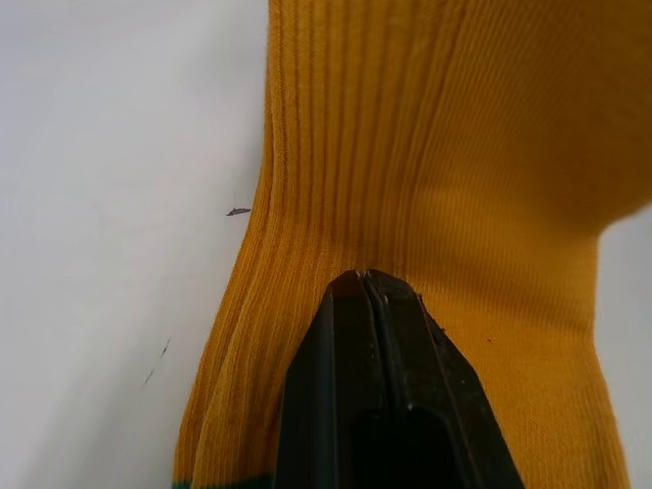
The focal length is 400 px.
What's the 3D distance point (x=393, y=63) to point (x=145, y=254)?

About 83 mm

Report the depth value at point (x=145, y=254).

About 113 mm

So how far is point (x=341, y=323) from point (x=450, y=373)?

About 19 mm

